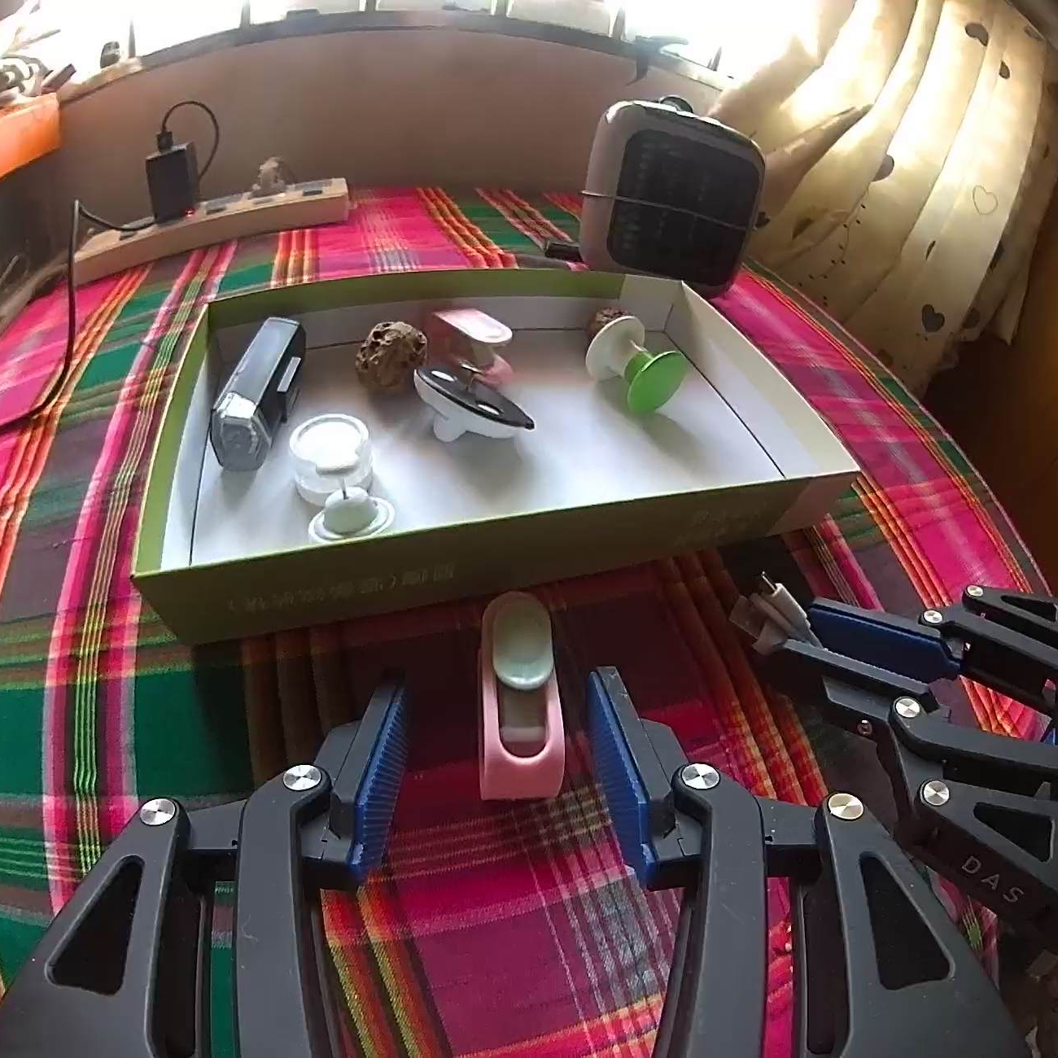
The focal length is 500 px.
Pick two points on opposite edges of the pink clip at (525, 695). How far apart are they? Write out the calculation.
Physical size ≈ 1.8 cm
Edge pixels: (481, 696), (558, 695)
Apparent size = √((558 − 481)² + (696 − 695)²) = 77 px
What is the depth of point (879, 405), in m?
0.275
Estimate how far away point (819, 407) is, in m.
0.249
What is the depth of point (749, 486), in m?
0.137
